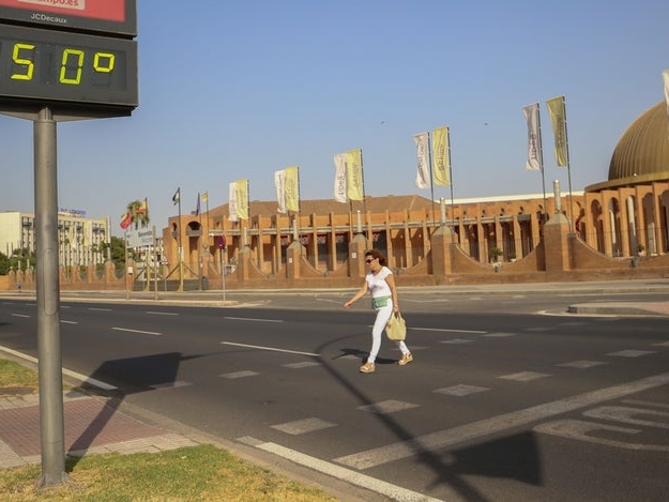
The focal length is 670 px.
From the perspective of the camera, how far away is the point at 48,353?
501cm

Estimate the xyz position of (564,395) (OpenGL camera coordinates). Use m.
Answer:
(2.73, -1.71, -7.90)

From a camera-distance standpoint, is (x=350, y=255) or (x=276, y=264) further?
(x=276, y=264)

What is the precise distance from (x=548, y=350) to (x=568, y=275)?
82.9 feet

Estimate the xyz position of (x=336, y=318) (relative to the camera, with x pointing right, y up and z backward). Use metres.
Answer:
(0.07, -2.19, -21.63)

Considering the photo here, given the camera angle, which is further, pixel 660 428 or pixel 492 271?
pixel 492 271

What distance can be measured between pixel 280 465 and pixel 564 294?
24.3 metres

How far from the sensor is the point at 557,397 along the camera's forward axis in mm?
7807

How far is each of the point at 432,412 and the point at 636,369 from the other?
11.9ft

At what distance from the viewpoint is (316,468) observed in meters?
5.58

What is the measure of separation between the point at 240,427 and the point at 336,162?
133 feet

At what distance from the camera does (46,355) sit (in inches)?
197

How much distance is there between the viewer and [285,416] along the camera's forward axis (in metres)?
7.66

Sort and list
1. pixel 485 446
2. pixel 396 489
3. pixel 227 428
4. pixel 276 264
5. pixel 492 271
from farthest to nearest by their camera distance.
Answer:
1. pixel 276 264
2. pixel 492 271
3. pixel 227 428
4. pixel 485 446
5. pixel 396 489

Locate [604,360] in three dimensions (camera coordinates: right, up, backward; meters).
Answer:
(4.15, -1.68, -10.24)

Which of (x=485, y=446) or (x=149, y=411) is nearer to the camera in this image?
(x=485, y=446)

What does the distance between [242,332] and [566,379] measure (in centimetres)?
1070

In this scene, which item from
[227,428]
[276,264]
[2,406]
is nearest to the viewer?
[227,428]

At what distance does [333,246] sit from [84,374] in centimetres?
5644

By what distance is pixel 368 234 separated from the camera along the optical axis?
71697 mm

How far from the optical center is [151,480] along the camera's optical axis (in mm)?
5040

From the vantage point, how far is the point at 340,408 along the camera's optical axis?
311 inches

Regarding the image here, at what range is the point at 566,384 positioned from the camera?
852cm
